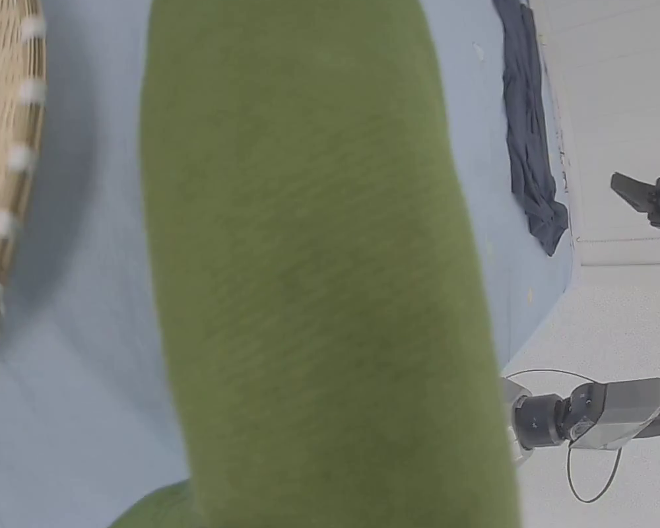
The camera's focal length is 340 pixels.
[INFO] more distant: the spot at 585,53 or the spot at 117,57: the spot at 585,53
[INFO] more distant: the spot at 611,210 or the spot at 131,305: the spot at 611,210
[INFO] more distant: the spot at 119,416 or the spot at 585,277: the spot at 585,277
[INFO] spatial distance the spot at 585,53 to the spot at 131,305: 121.4 cm
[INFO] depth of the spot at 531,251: 64.6 cm
